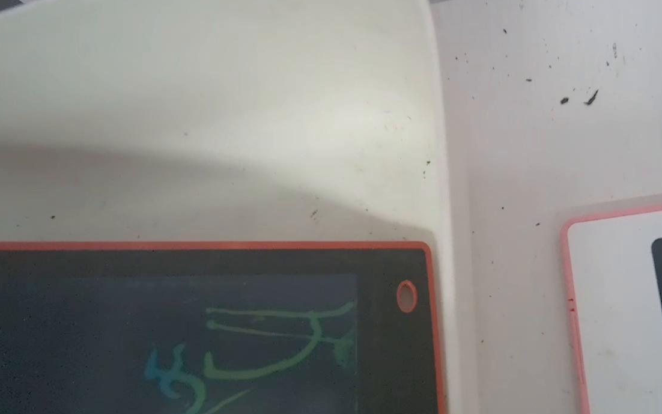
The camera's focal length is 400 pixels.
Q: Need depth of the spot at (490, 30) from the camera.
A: ~186 mm
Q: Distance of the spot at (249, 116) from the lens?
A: ~163 mm
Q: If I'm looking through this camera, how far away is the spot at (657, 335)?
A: ~109 mm
